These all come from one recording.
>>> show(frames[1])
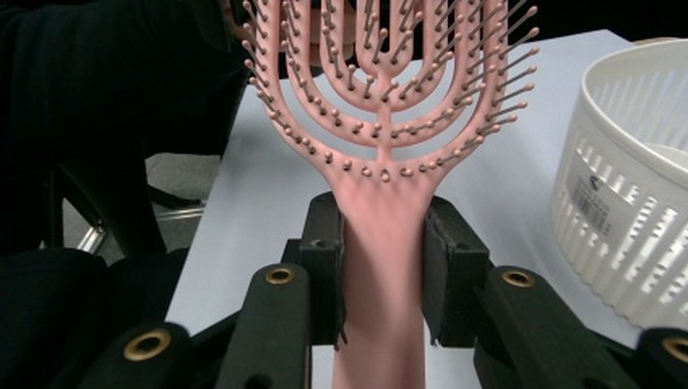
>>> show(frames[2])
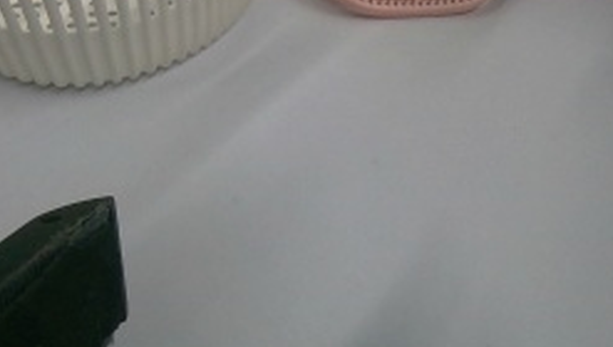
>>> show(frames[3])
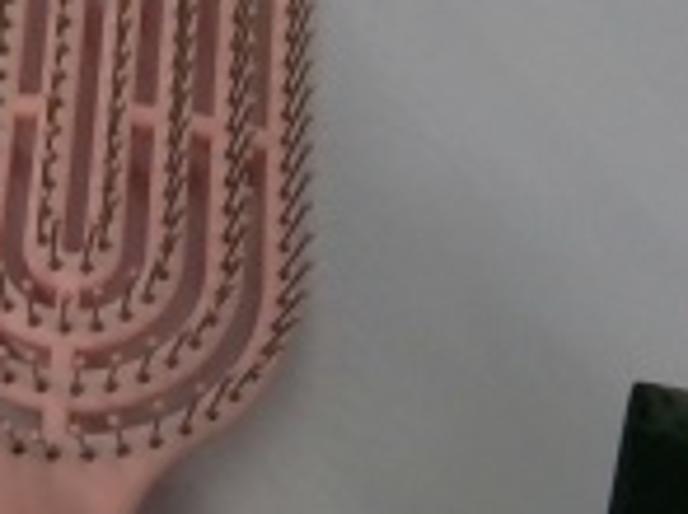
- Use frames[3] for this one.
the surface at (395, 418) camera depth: 17 centimetres
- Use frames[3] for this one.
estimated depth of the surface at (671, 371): 18 centimetres
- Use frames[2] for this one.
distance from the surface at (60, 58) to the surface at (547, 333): 21 centimetres
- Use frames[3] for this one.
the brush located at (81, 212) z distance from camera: 15 centimetres
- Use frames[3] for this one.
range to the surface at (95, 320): 14 centimetres
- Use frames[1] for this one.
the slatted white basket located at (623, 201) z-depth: 16 centimetres
